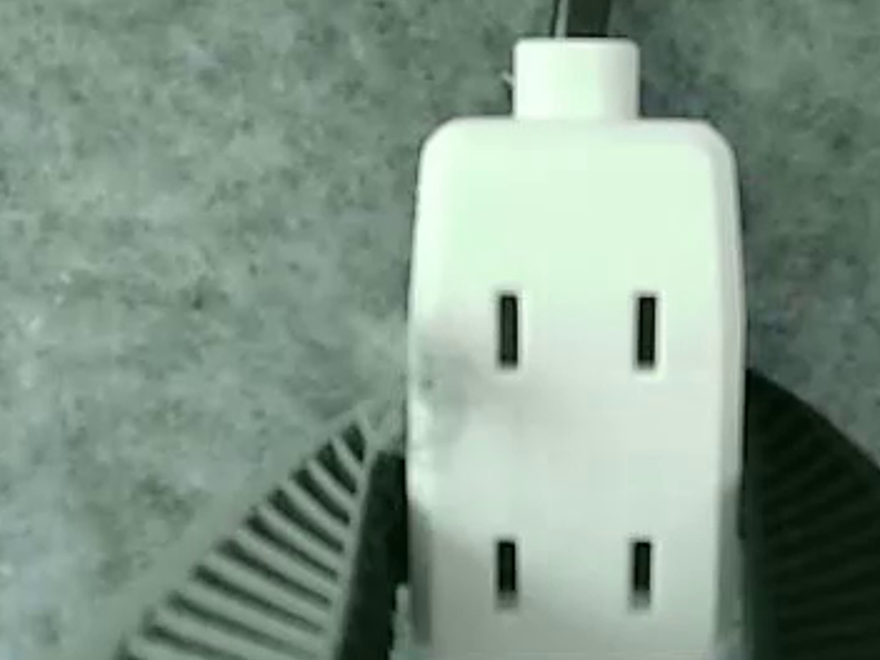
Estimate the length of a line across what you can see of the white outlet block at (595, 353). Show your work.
Actual size ≈ 2.9 cm
Edge pixels: (411, 353), (741, 353)
Apparent size = 741 - 411 = 330 px
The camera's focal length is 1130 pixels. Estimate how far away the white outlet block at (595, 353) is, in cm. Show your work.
Depth = focal length × actual size / apparent size = 1130 × 2.9 / 330 = 9.9 cm
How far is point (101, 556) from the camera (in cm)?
12.5
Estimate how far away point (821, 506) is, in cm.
10.0
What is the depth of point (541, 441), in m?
0.098
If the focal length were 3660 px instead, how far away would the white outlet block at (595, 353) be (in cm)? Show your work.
Depth = focal length × actual size / apparent size = 3660 × 2.9 / 330 = 32.2 cm
